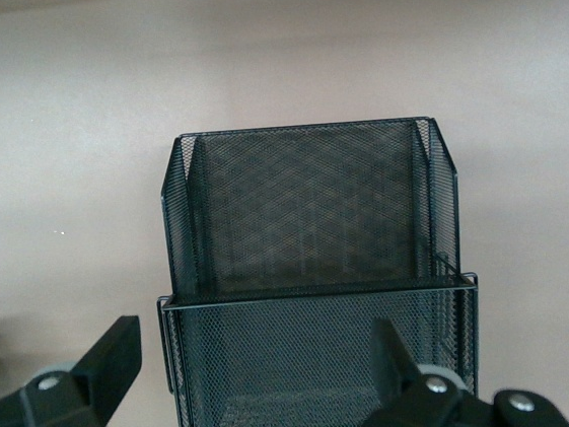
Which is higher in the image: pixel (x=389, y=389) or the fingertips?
the fingertips

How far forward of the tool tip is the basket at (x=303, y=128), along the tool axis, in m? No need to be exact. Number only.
0.28

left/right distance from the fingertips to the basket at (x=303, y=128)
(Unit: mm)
right: 34

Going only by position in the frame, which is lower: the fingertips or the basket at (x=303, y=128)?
the fingertips

